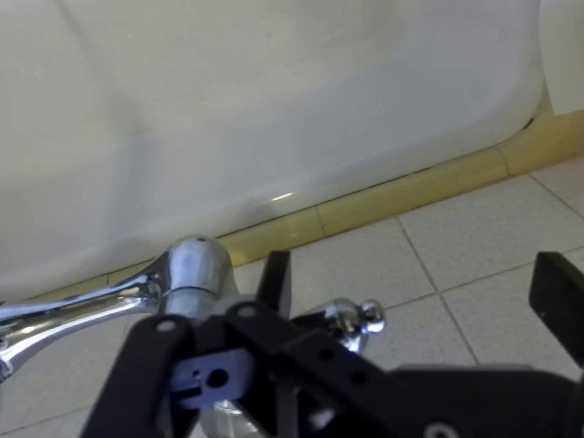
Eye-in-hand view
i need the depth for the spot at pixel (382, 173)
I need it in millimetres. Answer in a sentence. Seen from the camera, the spot at pixel (382, 173) lies at a depth of 361 millimetres.
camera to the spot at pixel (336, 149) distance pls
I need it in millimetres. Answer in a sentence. The spot at pixel (336, 149) lies at roughly 381 millimetres from the camera.
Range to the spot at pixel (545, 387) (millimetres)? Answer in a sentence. Relative to the camera, the spot at pixel (545, 387) sits at a depth of 86 millimetres.
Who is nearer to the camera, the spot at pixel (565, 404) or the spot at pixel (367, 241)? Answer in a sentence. When the spot at pixel (565, 404) and the spot at pixel (367, 241) are compared by distance to the camera, the closer is the spot at pixel (565, 404).
